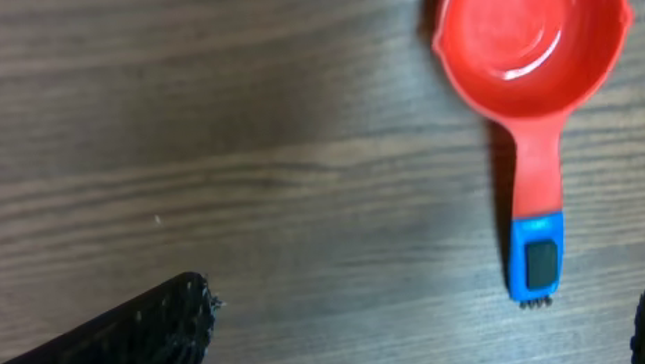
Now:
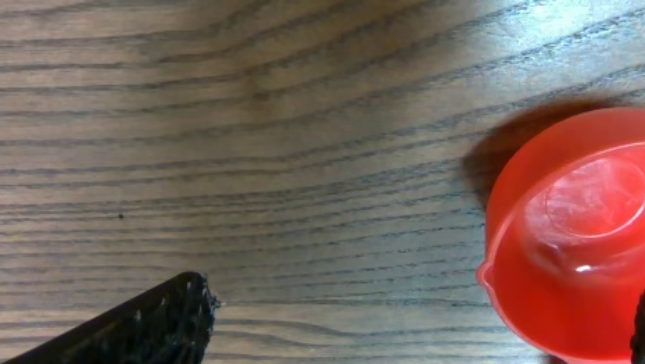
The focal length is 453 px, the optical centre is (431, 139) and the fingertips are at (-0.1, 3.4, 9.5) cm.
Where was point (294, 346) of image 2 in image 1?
[290, 187]
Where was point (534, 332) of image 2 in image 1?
[481, 102]
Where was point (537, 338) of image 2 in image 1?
[482, 102]
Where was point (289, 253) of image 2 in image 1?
[283, 97]
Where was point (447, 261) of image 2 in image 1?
[410, 90]
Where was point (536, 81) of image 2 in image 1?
out of view
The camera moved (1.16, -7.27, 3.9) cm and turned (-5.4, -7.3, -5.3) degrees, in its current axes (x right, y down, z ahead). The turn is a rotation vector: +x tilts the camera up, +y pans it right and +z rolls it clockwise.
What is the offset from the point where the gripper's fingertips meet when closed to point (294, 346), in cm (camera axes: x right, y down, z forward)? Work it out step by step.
In image 1: (290, 187)
Lens distortion: small
Without the rotation = (290, 187) rotated by (5.4, 7.3, 5.3) degrees = (350, 133)
Shift in y = 133 - 346 = -213 px
Pixels from centre = 133 - 139 = -6 px
Depth = (focal length * move down - pixels from centre * move ahead) / shift = (453 * (-7.27) - (-6) * 3.9) / (-213) = (-3293.31 - (-23.4)) / (-213) = -3269.91 / (-213) = 15.4 cm
Right of the camera = (x - centre x) * depth / focal length = (294 - 431) * 15.4 / 453 = -4.7 cm
Down from the camera = (y - centre y) * depth / focal length = (346 - 139) * 15.4 / 453 = 7.0 cm
Offset = (right, down, depth) - fingertips = (-4.7, 7.0, 15.4) - (-0.1, 3.4, 9.5) = (-4.6, 3.6, 5.9) cm
Between the fingers? no
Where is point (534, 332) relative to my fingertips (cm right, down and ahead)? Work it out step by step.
In image 1: (481, 102)
Lens distortion: small
Without the rotation = (481, 102) rotated by (5.4, 7.3, 5.3) degrees = (547, 65)
Shift in y = 65 - 332 = -267 px
Pixels from centre = 65 - 139 = -74 px
Depth = (focal length * move down - pixels from centre * move ahead) / shift = (453 * (-7.27) - (-74) * 3.9) / (-267) = (-3293.31 - (-288.6)) / (-267) = -3004.71 / (-267) = 11.3 cm
Right of the camera = (x - centre x) * depth / focal length = (534 - 431) * 11.3 / 453 = 2.6 cm
Down from the camera = (y - centre y) * depth / focal length = (332 - 139) * 11.3 / 453 = 4.8 cm
Offset = (right, down, depth) - fingertips = (2.6, 4.8, 11.3) - (-0.1, 3.4, 9.5) = (2.7, 1.4, 1.8) cm
Between the fingers? no
